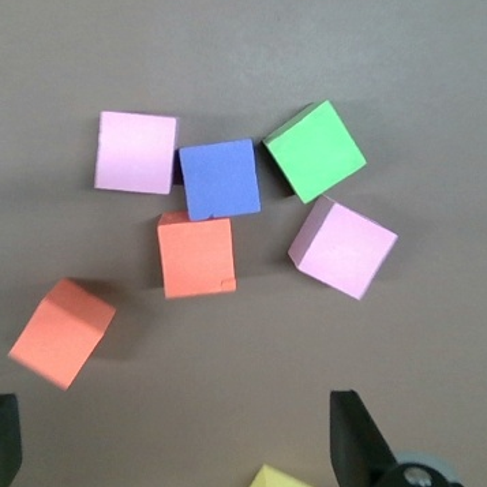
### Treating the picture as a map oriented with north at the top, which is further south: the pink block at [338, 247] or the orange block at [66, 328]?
the orange block

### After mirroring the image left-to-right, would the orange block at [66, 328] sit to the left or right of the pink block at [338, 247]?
right

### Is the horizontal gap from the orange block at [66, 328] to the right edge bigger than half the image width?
yes

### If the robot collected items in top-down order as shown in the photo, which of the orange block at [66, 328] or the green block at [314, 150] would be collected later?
the orange block

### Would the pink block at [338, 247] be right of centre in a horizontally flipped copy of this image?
no

